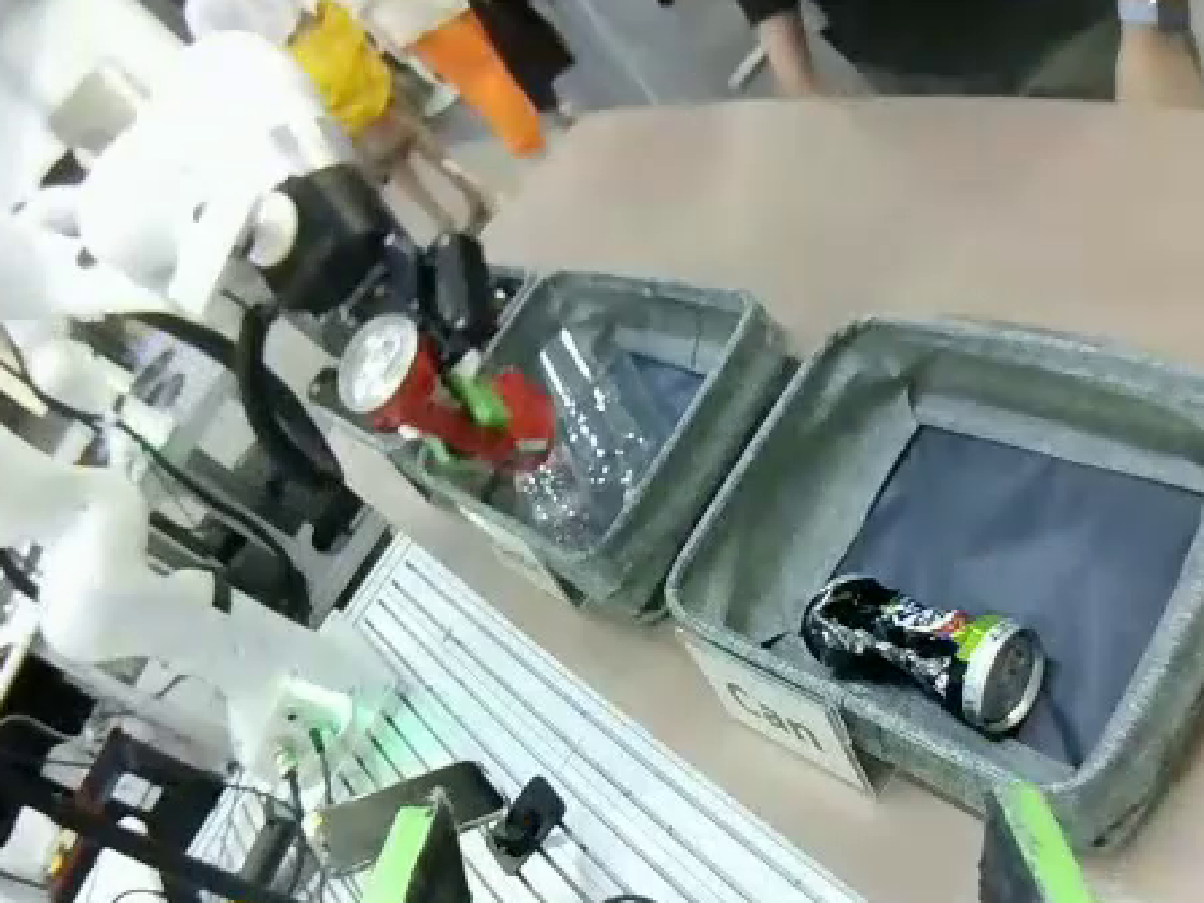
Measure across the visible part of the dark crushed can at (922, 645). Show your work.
True size ≈ 13.1 cm
Edges: (811, 601), (1038, 692)
Apparent size = √((1038 − 811)² + (692 − 601)²) = 245 px
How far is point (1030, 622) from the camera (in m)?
0.498
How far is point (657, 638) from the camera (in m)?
0.671
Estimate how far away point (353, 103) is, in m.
3.147
